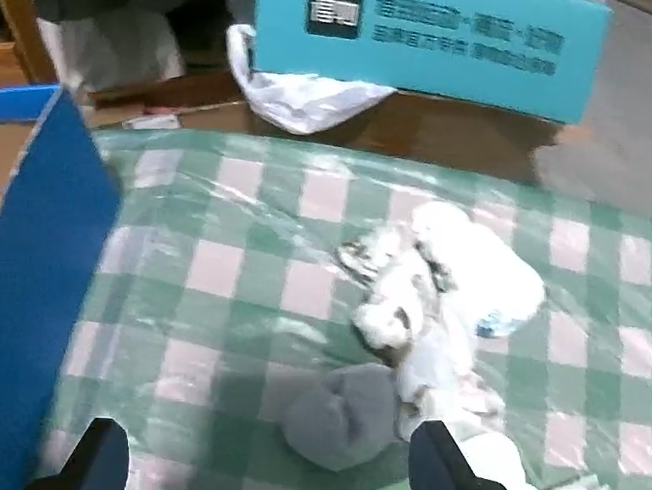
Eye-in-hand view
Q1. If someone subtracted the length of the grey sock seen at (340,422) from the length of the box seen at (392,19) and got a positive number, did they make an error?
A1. no

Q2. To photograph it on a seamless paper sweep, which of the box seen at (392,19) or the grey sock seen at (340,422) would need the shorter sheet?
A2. the grey sock

